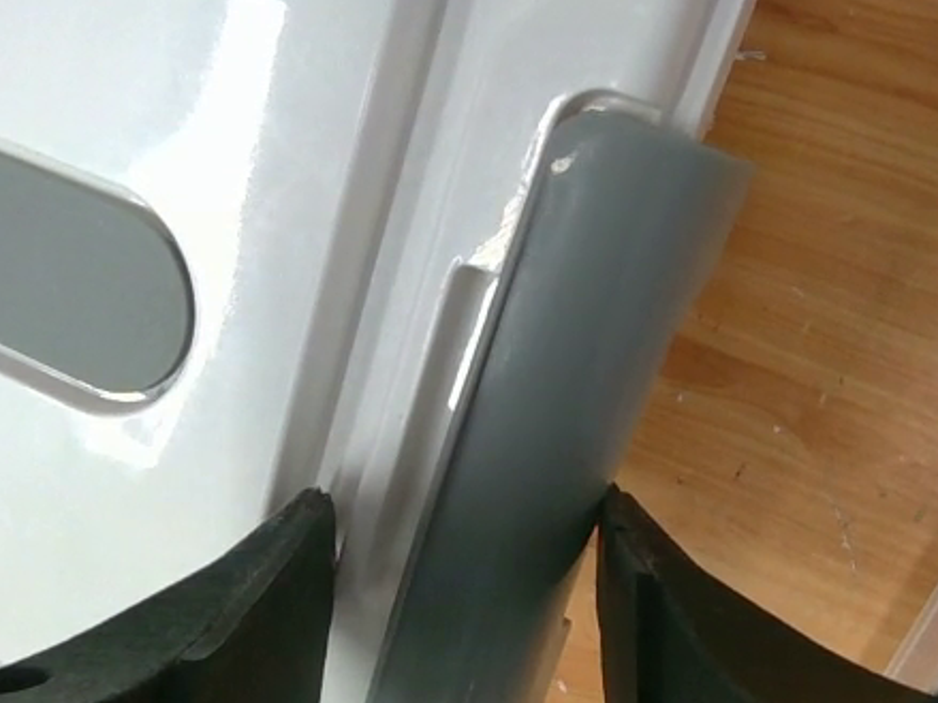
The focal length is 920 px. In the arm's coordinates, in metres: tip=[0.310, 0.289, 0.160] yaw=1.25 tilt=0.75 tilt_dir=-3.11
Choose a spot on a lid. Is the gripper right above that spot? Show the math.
Lid: at (69, 152)
Spot straight below the gripper: (467, 514)
Gap right in the image ≈ -0.059 m
Gap up in the image ≈ 0.057 m
Image right, in the arm's axes = (cos(yaw), sin(yaw)) = (cos(1.25), sin(1.25)) = (0.315, 0.949)
Image up, in the arm's axes = (-sin(yaw), cos(yaw)) = (-0.949, 0.315)
Move = gap right * image right + gap up * image up = -0.059 * (0.315, 0.949) + 0.057 * (-0.949, 0.315) = (-0.073, -0.038) m
New position = tip + move = (0.310, 0.289) + (-0.073, -0.038) = (0.237, 0.251) m
Length of the move = sqrt((-0.073)^2 + (-0.038)^2) = 0.082 m
Lined up (within 0.02 m)? 0.082 >= 0.02, so no
